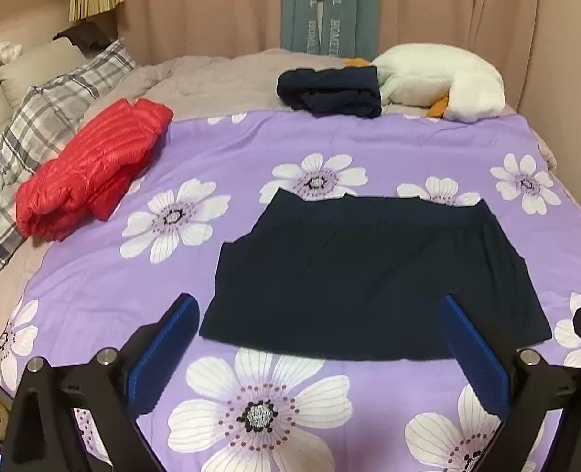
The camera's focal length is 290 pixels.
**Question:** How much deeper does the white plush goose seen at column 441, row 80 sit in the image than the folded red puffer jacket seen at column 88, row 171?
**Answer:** ~13.2cm

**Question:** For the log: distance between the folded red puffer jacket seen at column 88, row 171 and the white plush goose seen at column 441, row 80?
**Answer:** ~102.0cm

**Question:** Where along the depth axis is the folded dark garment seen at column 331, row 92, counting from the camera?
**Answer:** ~74.7cm

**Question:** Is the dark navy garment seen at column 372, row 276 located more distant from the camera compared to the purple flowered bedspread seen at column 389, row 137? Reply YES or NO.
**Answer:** NO

